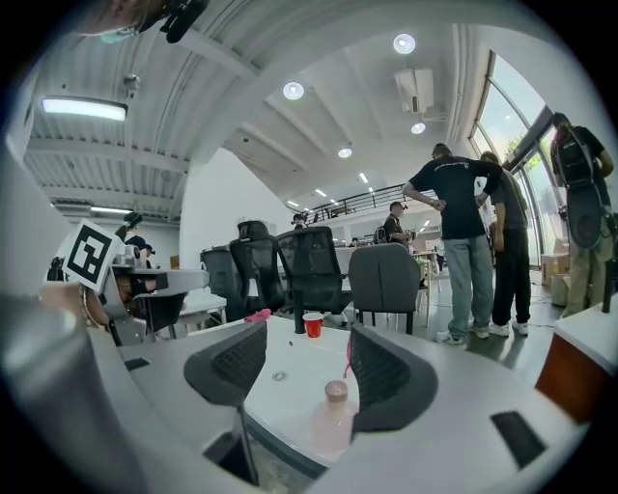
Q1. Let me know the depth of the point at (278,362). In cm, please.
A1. Close to 37.0 centimetres.

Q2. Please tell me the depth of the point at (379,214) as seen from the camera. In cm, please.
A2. I'd say 579.5 centimetres.

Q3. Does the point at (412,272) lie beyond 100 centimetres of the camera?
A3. no

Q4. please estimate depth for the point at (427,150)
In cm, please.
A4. Depth: 433.7 centimetres.

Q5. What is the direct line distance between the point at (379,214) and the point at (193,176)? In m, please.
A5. Around 6.274 metres.

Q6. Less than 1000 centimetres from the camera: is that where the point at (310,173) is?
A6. yes

